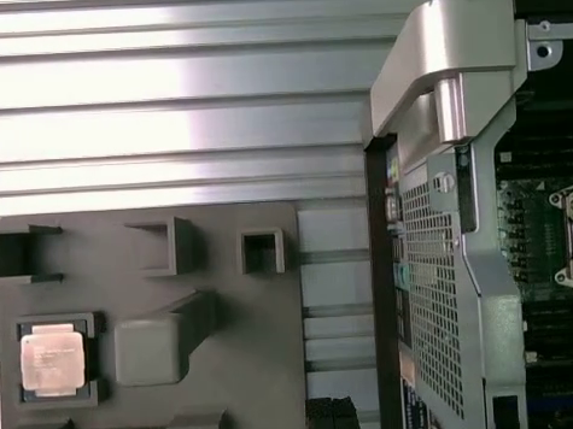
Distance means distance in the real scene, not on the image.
Pixel (77,274) and pixel (239,53) sit about 20.1 centimeters from each other.
A straight line from pixel (81,111) to pixel (557,428) would be 39.0 centimeters long.
Pixel (13,235) and pixel (294,142) sit about 20.9 centimeters from each other.
From the viewpoint of this photo, pixel (239,53) is 36.4 centimeters away.
With pixel (420,358) set to zero depth, pixel (13,235) sits at 6.2 centimeters.
From the lens, pixel (77,274) is about 34.8 centimeters away.
